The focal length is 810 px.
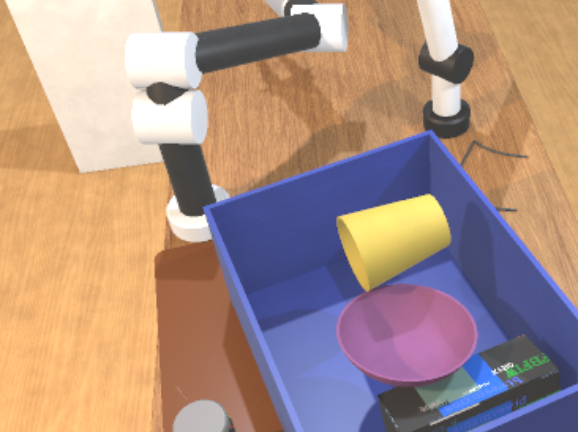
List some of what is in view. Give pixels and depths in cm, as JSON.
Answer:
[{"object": "bowl", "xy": [406, 335], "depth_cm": 88.9}, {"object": "cup", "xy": [392, 238], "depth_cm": 86.3}]

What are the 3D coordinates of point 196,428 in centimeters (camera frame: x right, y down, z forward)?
(-9.1, 21.2, 81.9)

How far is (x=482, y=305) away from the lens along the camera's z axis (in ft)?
3.31

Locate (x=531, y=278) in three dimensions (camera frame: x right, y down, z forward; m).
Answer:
(0.259, 0.067, 0.846)

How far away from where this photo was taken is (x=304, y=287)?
1.07 m

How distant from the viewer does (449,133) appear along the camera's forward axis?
1240 mm

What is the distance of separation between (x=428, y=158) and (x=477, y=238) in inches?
5.17

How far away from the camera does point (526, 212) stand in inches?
43.97

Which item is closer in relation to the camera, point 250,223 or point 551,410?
point 551,410

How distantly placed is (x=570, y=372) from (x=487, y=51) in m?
0.74

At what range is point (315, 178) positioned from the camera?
985mm

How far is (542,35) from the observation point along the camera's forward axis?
2515 mm

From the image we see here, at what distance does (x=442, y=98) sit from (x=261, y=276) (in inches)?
15.84

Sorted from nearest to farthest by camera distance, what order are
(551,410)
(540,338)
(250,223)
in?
(551,410) < (540,338) < (250,223)

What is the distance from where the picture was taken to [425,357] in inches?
33.85

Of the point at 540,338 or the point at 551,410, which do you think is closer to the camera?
the point at 551,410

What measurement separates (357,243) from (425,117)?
45.6 cm

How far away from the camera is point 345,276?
42.31 inches
